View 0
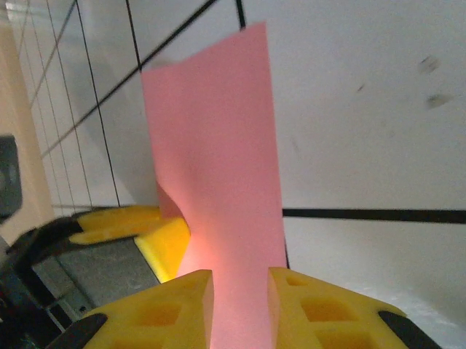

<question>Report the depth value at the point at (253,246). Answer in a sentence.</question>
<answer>It's about 14.2 cm away.</answer>
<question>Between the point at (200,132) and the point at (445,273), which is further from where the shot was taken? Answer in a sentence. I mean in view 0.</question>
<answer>The point at (200,132) is further.</answer>
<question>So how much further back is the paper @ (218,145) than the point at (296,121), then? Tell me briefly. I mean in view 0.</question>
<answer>Around 3.8 cm deeper.</answer>
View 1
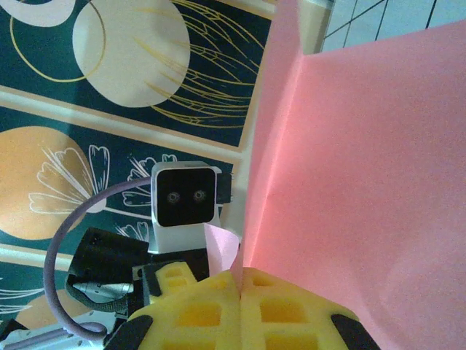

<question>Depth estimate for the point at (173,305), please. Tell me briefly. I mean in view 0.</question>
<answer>6.9 cm or so.</answer>
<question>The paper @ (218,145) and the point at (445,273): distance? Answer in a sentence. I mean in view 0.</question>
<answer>They're about 10.4 cm apart.</answer>
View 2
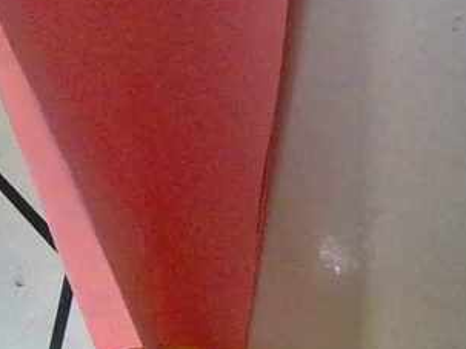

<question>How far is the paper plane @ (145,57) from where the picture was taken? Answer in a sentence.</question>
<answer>I'd estimate 8.8 cm.</answer>
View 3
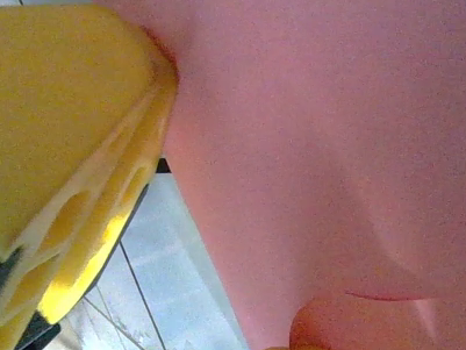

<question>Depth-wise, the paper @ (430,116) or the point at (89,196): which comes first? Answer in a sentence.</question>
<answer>It looks like the paper @ (430,116) is nearer.</answer>
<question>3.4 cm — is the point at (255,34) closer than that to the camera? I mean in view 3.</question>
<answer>No</answer>
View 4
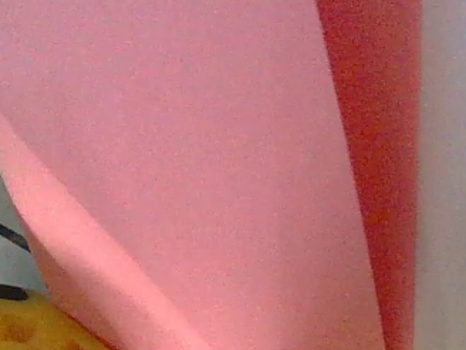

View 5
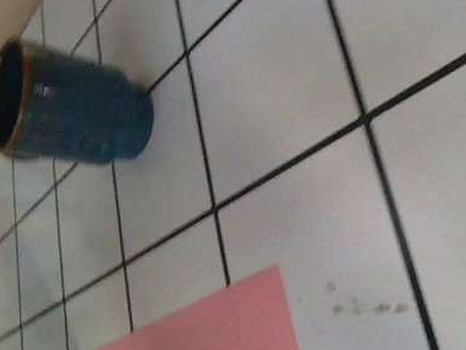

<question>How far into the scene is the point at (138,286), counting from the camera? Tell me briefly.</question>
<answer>Estimated at 30.7 cm.</answer>
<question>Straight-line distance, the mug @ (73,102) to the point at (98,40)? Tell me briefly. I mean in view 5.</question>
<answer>Somewhere around 13.5 cm.</answer>
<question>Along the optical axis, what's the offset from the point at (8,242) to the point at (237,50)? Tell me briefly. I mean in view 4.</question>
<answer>Roughly -8.4 cm.</answer>
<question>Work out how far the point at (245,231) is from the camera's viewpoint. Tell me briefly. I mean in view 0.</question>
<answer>14.5 cm.</answer>
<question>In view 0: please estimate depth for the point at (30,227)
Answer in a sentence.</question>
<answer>Its depth is about 61.5 cm.</answer>
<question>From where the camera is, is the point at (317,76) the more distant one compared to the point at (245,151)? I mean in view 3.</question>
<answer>No</answer>
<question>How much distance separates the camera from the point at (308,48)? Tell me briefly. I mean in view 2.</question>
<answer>About 7.7 cm from the camera.</answer>
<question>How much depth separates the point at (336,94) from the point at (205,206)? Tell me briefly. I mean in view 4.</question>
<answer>2.2 cm, approximately.</answer>
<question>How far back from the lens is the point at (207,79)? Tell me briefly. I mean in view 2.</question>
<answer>About 8.3 cm.</answer>
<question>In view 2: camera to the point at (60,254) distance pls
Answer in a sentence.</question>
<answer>The camera is 12.0 cm from the point at (60,254).</answer>
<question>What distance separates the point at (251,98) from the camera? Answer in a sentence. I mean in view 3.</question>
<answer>The camera is 7.6 cm from the point at (251,98).</answer>
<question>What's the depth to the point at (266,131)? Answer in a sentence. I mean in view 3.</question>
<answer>It's roughly 7.5 cm from the lens.</answer>
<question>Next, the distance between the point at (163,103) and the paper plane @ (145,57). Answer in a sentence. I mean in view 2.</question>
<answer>My estimate is 0.8 cm.</answer>
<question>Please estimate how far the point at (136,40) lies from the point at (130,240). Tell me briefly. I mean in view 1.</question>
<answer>Looks like 52.8 cm.</answer>
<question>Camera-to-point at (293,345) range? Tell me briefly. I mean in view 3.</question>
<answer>8.8 cm from the camera.</answer>
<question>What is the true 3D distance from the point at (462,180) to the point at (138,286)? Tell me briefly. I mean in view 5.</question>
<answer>Roughly 21.4 cm in a straight line.</answer>
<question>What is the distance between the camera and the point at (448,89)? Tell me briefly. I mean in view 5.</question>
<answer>Maybe 16.6 cm.</answer>
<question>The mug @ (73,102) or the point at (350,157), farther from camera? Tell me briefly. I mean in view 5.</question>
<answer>the mug @ (73,102)</answer>
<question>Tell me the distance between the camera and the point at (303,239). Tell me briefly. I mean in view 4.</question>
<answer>About 7.2 cm from the camera.</answer>
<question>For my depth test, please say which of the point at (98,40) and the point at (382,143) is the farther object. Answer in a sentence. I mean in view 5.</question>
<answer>The point at (98,40) sits farther back.</answer>
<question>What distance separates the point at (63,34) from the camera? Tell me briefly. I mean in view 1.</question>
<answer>About 60.1 cm from the camera.</answer>
